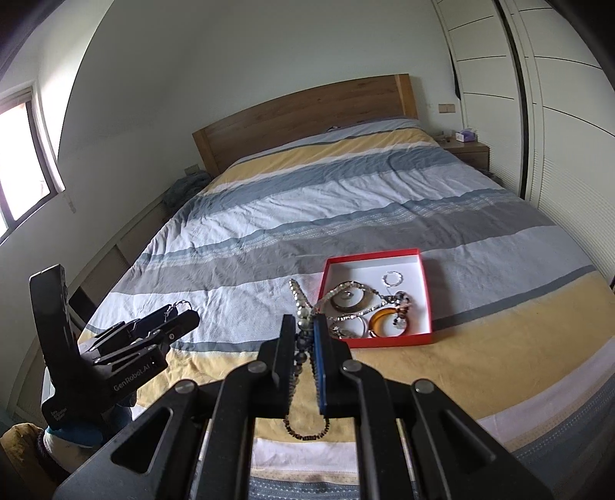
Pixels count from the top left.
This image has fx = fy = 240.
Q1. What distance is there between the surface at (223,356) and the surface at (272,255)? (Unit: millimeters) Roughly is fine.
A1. The surface at (223,356) and the surface at (272,255) are 317 millimetres apart.

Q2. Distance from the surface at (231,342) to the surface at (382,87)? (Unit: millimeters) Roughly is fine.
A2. The actual distance between the surface at (382,87) and the surface at (231,342) is close to 1904 millimetres.

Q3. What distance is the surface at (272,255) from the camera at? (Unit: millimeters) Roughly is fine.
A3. Looking through the camera, the surface at (272,255) is about 658 millimetres away.

